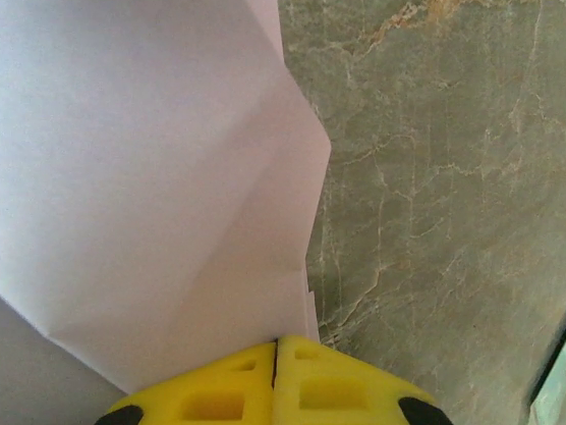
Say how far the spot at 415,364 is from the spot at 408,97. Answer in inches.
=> Approx. 3.7in.
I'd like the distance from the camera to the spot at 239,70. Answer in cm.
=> Approx. 6.7cm.
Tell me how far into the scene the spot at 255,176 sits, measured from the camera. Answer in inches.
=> Approx. 2.9in.
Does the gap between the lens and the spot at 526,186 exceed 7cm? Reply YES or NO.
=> YES.
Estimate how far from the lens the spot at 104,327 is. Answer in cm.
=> Approx. 6.3cm.
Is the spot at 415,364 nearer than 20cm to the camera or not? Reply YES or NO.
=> YES.
